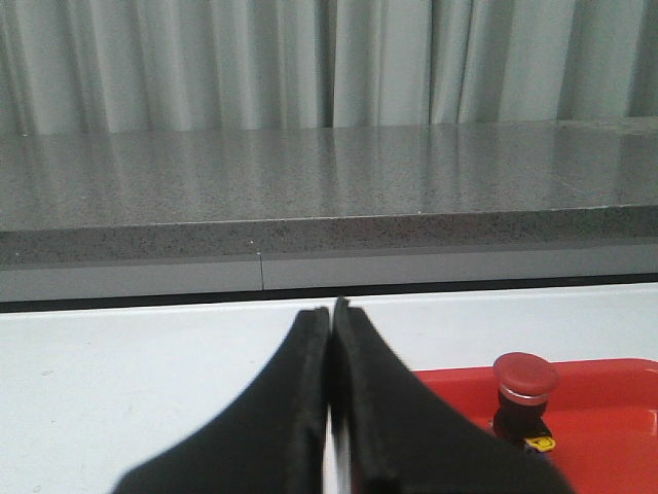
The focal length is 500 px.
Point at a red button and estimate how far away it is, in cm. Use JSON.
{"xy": [526, 378], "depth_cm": 30.6}
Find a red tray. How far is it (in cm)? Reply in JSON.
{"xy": [601, 414], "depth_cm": 39.0}
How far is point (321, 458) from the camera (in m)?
0.08
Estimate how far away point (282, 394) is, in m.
0.08
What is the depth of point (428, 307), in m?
0.55
